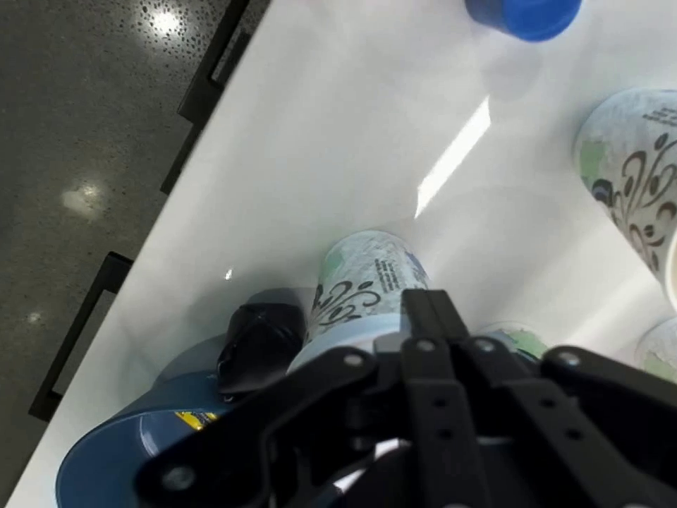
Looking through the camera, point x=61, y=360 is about 48.3 centimetres away.
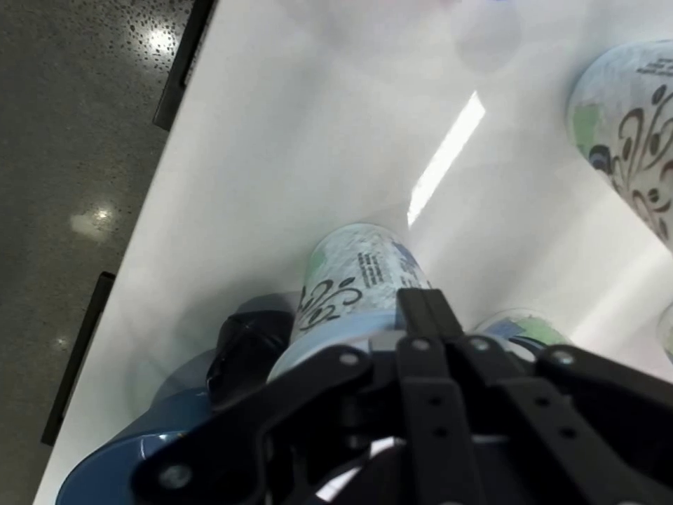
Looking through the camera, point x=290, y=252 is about 28.5 centimetres away.
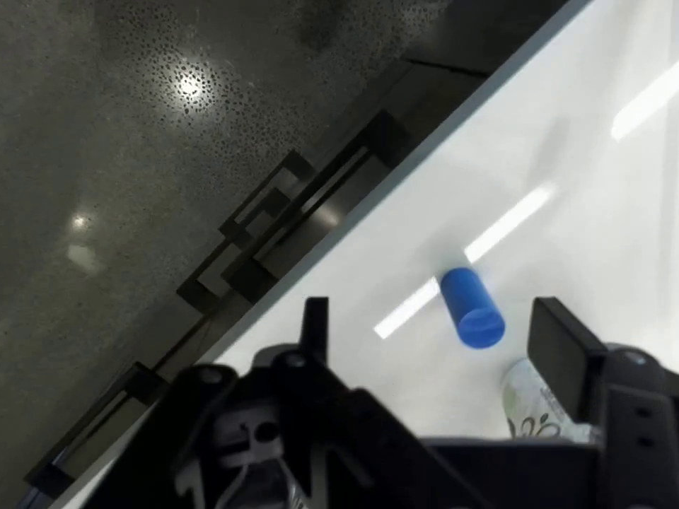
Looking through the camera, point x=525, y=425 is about 33.3 centimetres away.
